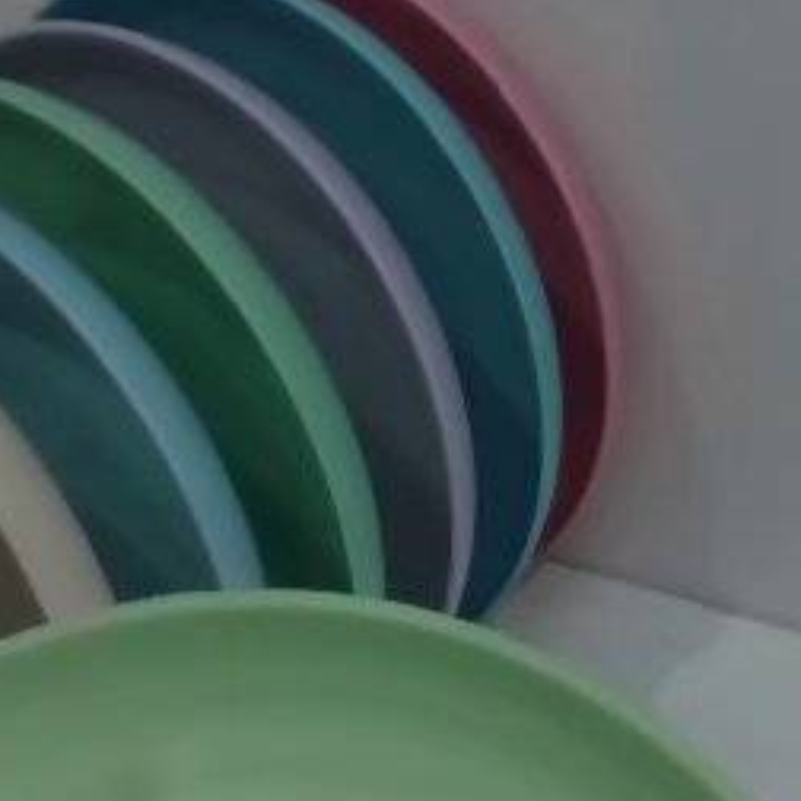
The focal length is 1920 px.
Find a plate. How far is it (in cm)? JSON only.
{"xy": [227, 138], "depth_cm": 42.8}
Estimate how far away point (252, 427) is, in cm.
39.5
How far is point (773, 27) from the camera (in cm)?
44.1
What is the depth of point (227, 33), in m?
0.461
